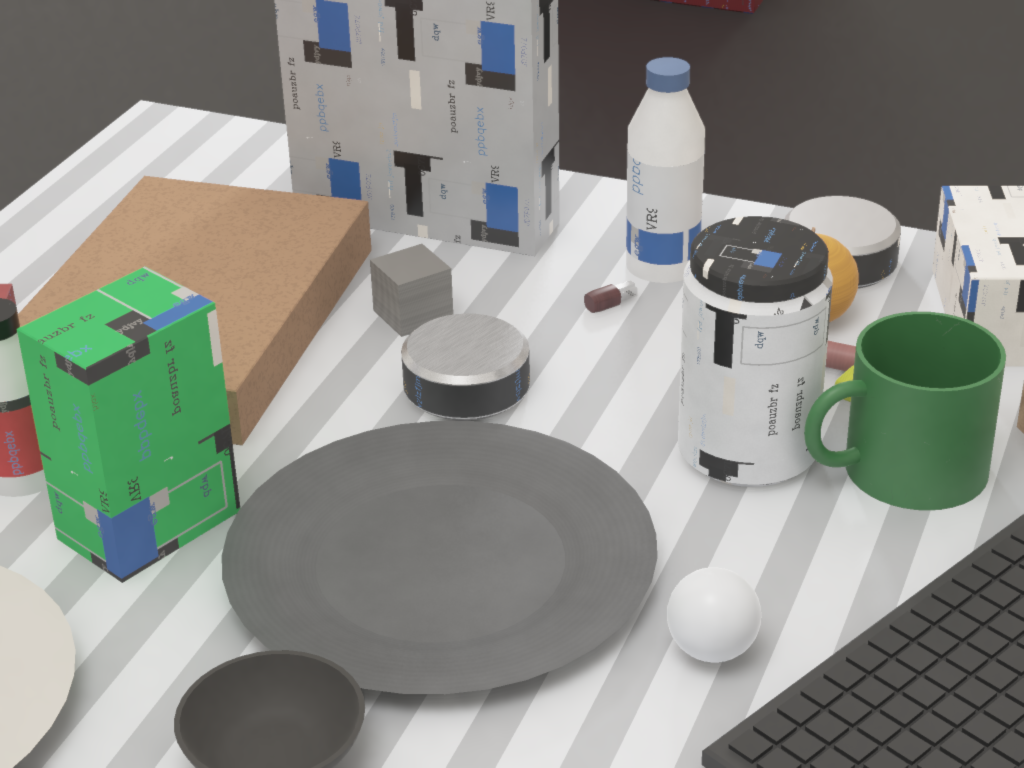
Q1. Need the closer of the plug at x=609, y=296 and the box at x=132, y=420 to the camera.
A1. box

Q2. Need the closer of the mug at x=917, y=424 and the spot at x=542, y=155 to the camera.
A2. mug at x=917, y=424

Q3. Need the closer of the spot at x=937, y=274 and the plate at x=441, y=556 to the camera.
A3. plate at x=441, y=556

